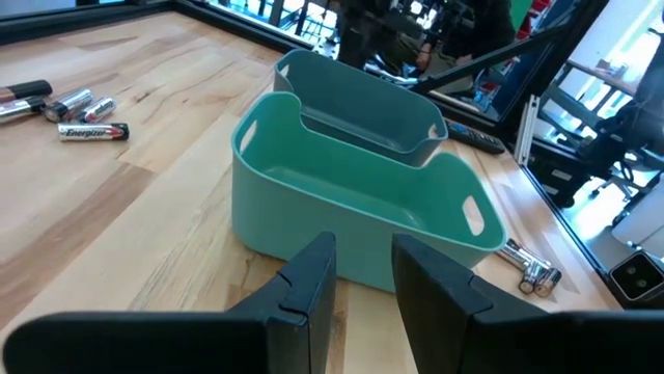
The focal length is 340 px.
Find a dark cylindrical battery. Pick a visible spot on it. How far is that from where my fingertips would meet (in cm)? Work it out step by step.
Where the fingertips would meet: at (365, 251), depth ≈ 11.0 cm
Dark cylindrical battery: at (60, 109), depth ≈ 27.1 cm
Ahead = object depth - fingertip depth = 27.1 - 11.0 = 16.1 cm
Right of the fingertips ≈ -23.3 cm
Down from the fingertips ≈ -8.7 cm
Distance = sqrt(ahead^2 + right^2 + down^2) = sqrt(16.1^2 + (-23.3)^2 + (-8.7)^2) = 29.6 cm
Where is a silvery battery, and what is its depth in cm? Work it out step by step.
Position in the image: (90, 114)
Edge pixels: (78, 122), (114, 101)
Apparent span = sqrt((114 - 78)^2 + (122 - 101)^2) = 42 px
Physical span ≈ 3.7 cm
Distance = focal length * physical span / apparent span = 340 * 3.7 / 42 = 30.0 cm
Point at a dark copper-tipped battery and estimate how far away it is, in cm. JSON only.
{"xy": [37, 87], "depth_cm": 28.3}
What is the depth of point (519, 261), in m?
0.346
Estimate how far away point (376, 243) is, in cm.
23.5
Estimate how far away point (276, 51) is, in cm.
62.7
